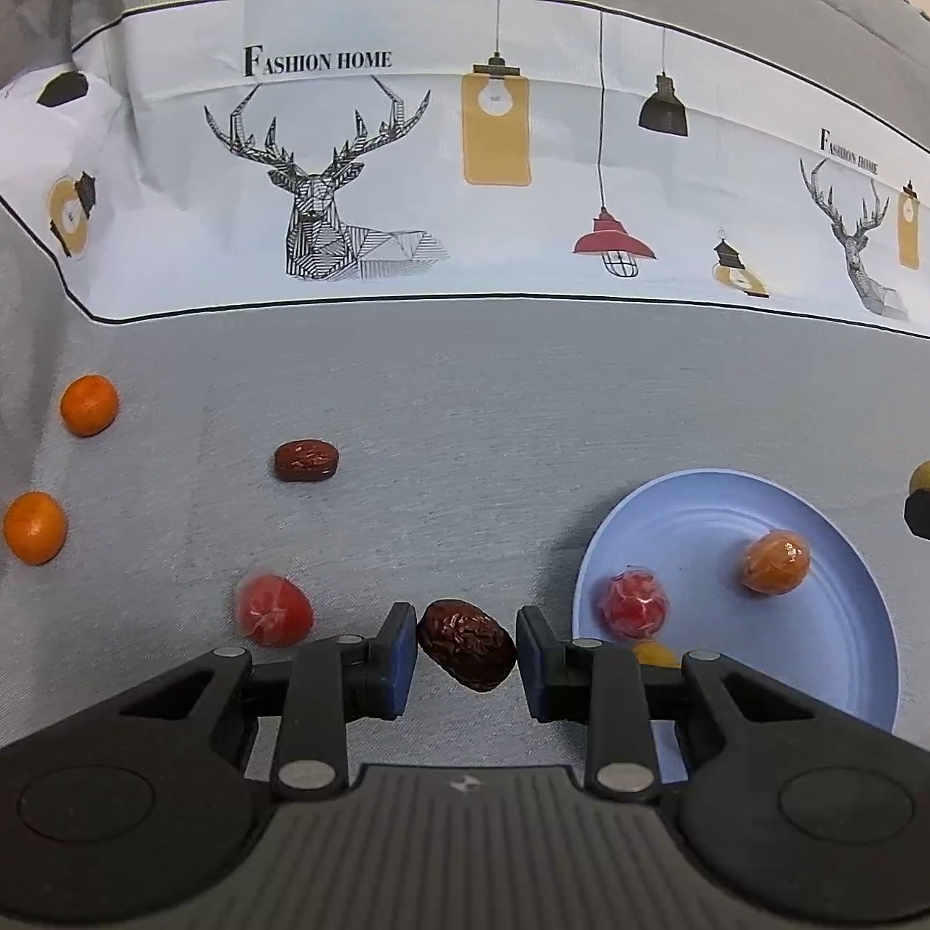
How much jaw opening does the dark red date require, in inches? Return JSON.
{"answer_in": 0.8}

how far is it the wrapped orange fruit at pixel 774,562 to the light blue plate at pixel 842,641
(in inches) Return JSON.
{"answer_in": 3.0}

How much length does the dark red date have, in inches? Return JSON.
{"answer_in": 1.2}

Tell me which of the wrapped red fruit at pixel 272,610 and the light blue plate is more distant from the lens. Return JSON.
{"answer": "light blue plate"}

